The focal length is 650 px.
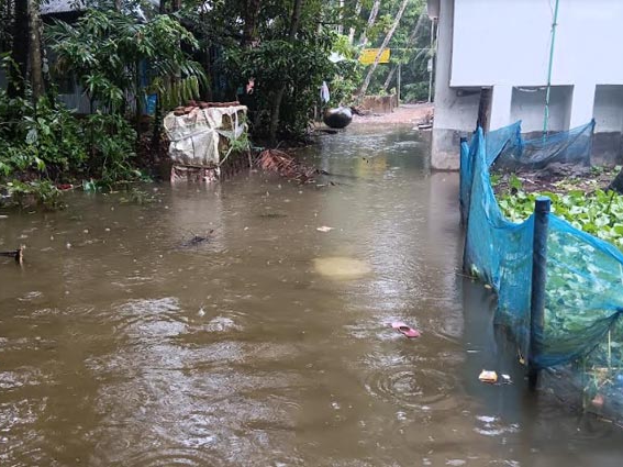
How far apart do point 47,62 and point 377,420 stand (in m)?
12.7

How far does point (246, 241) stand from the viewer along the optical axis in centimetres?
755

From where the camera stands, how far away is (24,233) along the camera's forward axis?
7.70m

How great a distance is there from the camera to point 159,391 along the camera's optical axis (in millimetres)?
3950

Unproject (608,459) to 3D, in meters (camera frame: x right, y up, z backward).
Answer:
(1.47, -1.13, -3.30)

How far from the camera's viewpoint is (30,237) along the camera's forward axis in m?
7.51

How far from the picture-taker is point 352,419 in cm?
369

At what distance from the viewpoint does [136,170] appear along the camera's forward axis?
37.9 feet

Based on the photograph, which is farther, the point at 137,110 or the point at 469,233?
the point at 137,110

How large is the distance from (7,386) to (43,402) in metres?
0.38

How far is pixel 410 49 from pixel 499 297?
31689 millimetres

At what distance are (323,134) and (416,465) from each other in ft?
58.7

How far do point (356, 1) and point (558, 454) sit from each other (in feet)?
61.7

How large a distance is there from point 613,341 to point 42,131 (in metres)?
8.98

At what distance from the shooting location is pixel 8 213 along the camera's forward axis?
28.5 ft

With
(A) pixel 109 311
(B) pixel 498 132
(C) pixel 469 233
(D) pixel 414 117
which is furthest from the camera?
(D) pixel 414 117

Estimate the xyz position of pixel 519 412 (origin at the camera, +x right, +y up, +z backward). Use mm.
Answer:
(1187, -1026, -3770)

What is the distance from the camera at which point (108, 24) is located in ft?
35.2

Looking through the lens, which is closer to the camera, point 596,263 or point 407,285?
point 596,263

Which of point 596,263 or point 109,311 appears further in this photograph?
point 109,311

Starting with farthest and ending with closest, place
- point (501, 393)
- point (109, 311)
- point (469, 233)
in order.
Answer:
point (469, 233) > point (109, 311) > point (501, 393)

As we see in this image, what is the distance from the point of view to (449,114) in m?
12.9

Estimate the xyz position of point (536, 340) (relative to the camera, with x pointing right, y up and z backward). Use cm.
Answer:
(132, -62, -386)
